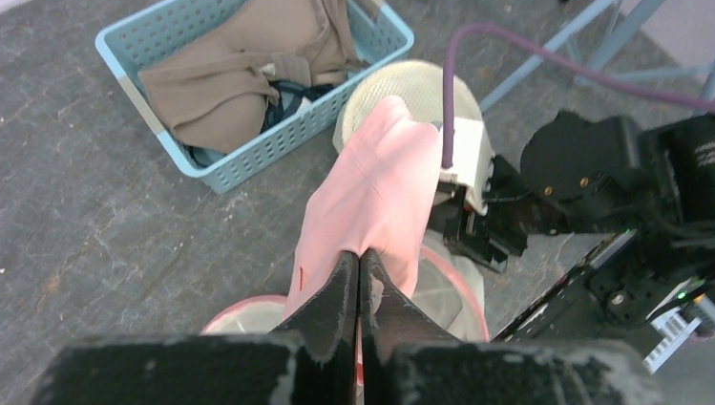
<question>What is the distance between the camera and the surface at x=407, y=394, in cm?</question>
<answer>3.1 cm</answer>
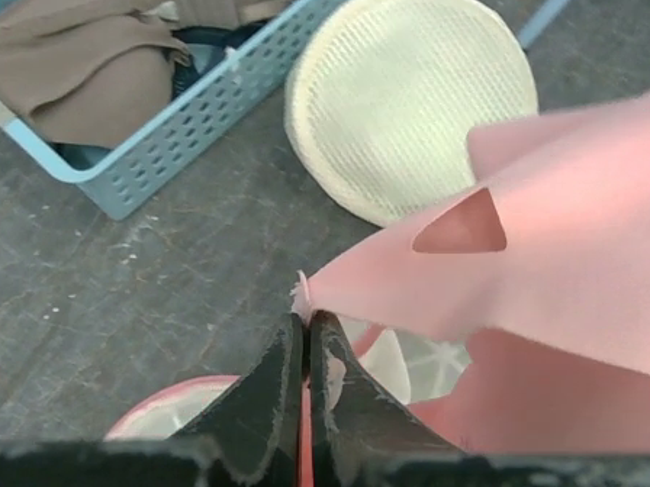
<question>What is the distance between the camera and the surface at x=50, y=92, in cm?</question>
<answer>38.9 cm</answer>
